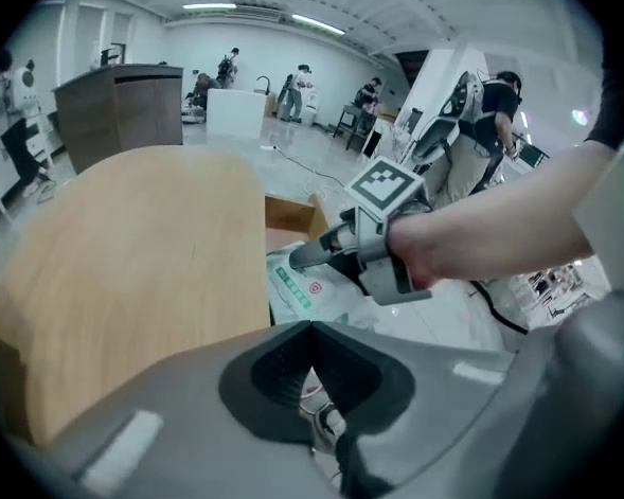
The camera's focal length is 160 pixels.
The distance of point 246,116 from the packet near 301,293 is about 2.30 m.
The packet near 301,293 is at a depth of 0.19 m.
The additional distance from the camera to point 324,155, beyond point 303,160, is 0.42 m.
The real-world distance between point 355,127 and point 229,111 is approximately 2.44 m.
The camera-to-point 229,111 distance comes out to 1.43 m.
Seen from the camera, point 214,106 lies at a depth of 1.33 m.
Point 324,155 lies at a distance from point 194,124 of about 2.10 m.
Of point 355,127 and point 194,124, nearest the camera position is point 194,124.
